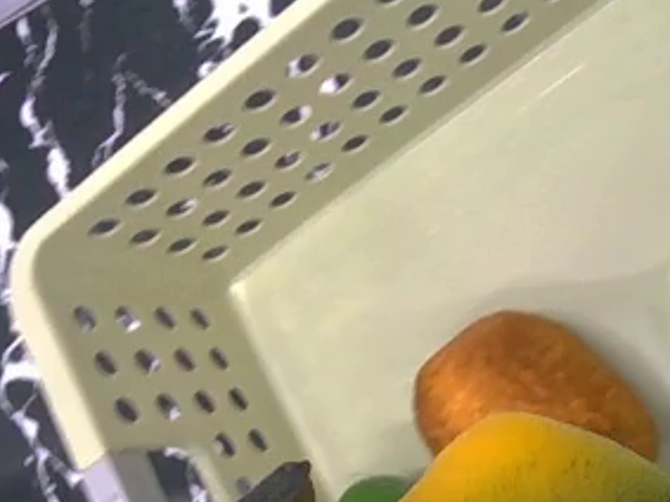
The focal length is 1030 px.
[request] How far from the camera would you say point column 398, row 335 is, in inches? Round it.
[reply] 13 in
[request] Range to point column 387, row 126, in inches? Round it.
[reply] 12 in
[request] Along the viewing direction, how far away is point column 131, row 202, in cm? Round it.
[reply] 30 cm
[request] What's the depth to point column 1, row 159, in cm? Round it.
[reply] 42 cm
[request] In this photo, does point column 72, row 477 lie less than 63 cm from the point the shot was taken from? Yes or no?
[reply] yes
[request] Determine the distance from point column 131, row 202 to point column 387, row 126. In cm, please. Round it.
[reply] 8 cm
